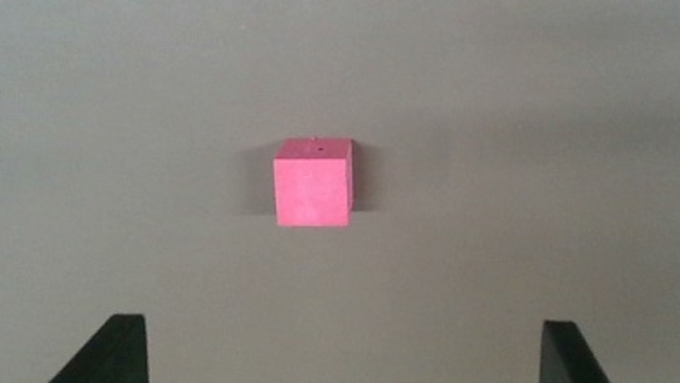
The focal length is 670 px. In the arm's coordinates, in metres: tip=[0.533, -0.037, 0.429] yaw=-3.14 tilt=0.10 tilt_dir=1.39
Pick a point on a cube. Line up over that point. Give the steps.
Cube: at (314, 183)
Where the gripper would land: (383, 87)
Error right in the picture ≈ -0.057 m
Error up in the picture ≈ -0.072 m
Picture right, in the arm's axes = (cos(yaw), sin(yaw)) = (cos(-3.14), sin(-3.14)) = (-1.000, -0.002)
Picture up, in the arm's axes = (-sin(yaw), cos(yaw)) = (0.002, -1.000)
Move = error right × picture right + error up × picture up = -0.057 × (-1.000, -0.002) + (-0.072) × (0.002, -1.000) = (0.057, 0.072) m
Target = tip + move = (0.533, -0.037) + (0.057, 0.072) = (0.590, 0.035) m
Distance to move = √(0.057² + 0.072²) = 0.092 m
Lined up already (within 0.02 m)? 0.092 ≥ 0.02, so no
